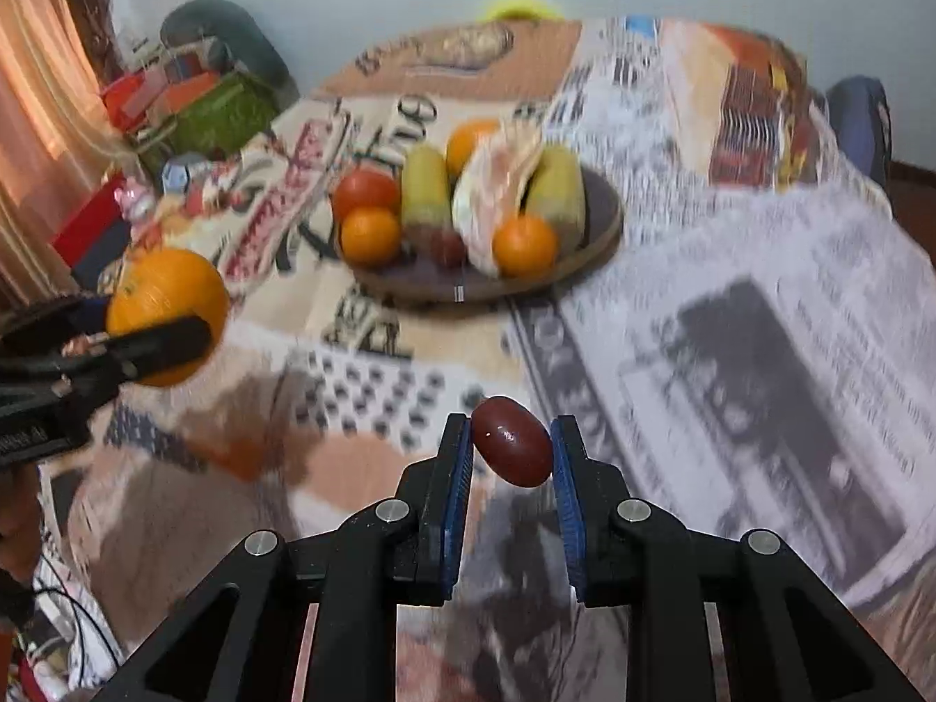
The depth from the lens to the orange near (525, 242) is 217 mm.
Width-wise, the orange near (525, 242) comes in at 34 mm.
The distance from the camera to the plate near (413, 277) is 248 mm.
